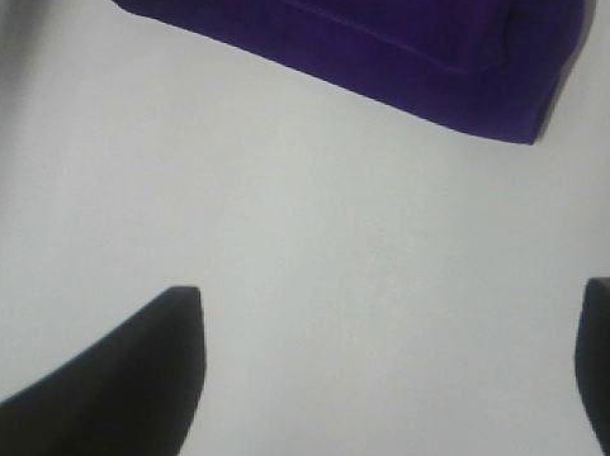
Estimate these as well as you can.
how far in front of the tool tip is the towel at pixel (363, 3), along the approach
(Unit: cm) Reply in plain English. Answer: 27.6 centimeters from the fingertips.
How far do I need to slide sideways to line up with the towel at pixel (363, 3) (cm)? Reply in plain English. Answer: About 0.8 centimeters to the left, I think.
